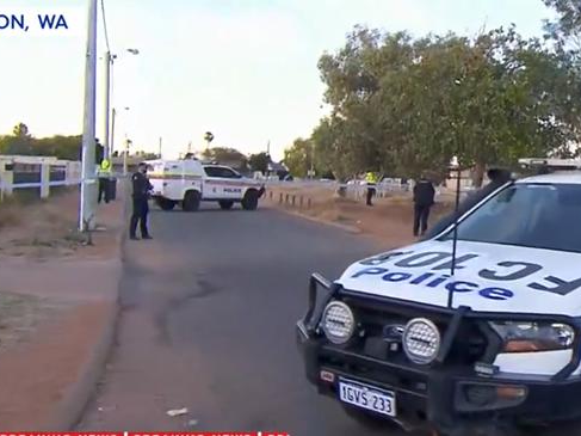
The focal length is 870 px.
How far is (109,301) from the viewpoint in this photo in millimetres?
10616

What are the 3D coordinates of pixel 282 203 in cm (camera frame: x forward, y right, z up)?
(4069, -39, 67)

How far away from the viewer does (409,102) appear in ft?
81.8

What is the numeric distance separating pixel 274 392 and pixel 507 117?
16369 mm

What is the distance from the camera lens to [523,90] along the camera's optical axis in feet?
69.8

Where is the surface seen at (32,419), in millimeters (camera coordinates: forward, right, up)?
(5664, -1686, -1319)

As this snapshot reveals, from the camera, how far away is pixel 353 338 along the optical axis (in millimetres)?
5027

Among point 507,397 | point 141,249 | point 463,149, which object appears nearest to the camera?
point 507,397

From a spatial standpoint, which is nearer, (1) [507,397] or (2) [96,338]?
(1) [507,397]

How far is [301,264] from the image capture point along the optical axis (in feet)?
50.8

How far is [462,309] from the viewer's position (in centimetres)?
448

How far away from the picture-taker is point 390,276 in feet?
16.6

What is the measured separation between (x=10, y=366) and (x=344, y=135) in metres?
28.8

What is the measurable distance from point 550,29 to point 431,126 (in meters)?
3.95

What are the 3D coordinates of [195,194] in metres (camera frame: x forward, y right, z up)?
(33.00, -3.62, 0.91)

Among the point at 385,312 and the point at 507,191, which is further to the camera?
the point at 507,191

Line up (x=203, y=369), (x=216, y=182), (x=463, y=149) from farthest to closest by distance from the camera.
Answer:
(x=216, y=182) → (x=463, y=149) → (x=203, y=369)

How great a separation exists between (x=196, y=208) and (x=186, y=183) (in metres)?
1.06

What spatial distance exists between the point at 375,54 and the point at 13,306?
81.6 feet

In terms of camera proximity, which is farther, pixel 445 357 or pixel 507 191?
pixel 507 191

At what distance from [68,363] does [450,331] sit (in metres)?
3.95

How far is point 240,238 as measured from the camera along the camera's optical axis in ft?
69.0

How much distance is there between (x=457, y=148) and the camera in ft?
74.0
